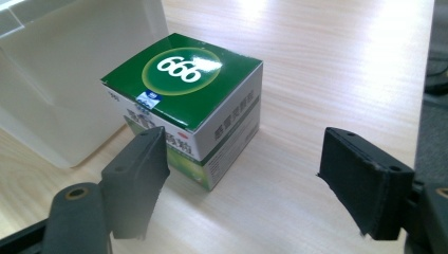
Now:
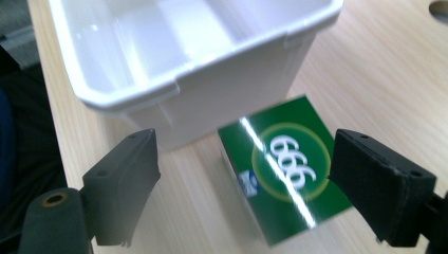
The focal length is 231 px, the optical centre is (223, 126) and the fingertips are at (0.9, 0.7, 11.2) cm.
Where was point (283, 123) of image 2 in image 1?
[164, 51]
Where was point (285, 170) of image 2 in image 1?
[178, 75]
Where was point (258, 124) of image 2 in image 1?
[140, 60]
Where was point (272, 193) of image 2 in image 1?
[173, 94]
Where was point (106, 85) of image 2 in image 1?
out of view
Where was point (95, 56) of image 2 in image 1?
out of view
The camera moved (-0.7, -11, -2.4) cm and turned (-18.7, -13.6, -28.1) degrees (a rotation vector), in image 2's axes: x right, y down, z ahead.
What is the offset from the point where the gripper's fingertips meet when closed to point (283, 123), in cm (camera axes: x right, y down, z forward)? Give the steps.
Match in image 1: (164, 51)
Lens distortion: small
Corrected for the turn = (164, 51) rotated by (18.7, 13.6, 28.1) degrees = (283, -51)
Parallax in y = -51 - 123 = -174 px
Pixels from centre = -51 - 126 = -177 px
Depth = (focal length · move down - pixels from centre · move ahead) / parallax = (231 · (-11) - (-177) · (-2.4)) / (-174) = (-2541 - 424.8) / (-174) = -2965.8 / (-174) = 17.0 cm
Right of the camera = (x - centre x) · depth / focal length = (283 - 223) · 17.0 / 231 = 4.4 cm
Down from the camera = (y - centre y) · depth / focal length = (123 - 126) · 17.0 / 231 = -0.2 cm
Offset = (right, down, depth) - fingertips = (4.4, -0.2, 17.0) - (0.9, 0.7, 11.2) = (3.5, -0.9, 5.8) cm
Would closing now pinch that exact spot? no
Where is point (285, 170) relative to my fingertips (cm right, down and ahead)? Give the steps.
Match in image 1: (178, 75)
Lens distortion: small
Corrected for the turn = (178, 75) rotated by (18.7, 13.6, 28.1) degrees = (283, -14)
Parallax in y = -14 - 170 = -184 px
Pixels from centre = -14 - 126 = -140 px
Depth = (focal length · move down - pixels from centre · move ahead) / parallax = (231 · (-11) - (-140) · (-2.4)) / (-184) = (-2541 - 336) / (-184) = -2877 / (-184) = 15.6 cm
Right of the camera = (x - centre x) · depth / focal length = (285 - 223) · 15.6 / 231 = 4.2 cm
Down from the camera = (y - centre y) · depth / focal length = (170 - 126) · 15.6 / 231 = 3.0 cm
Offset = (right, down, depth) - fingertips = (4.2, 3.0, 15.6) - (0.9, 0.7, 11.2) = (3.3, 2.3, 4.4) cm
Would closing now pinch that exact spot? no
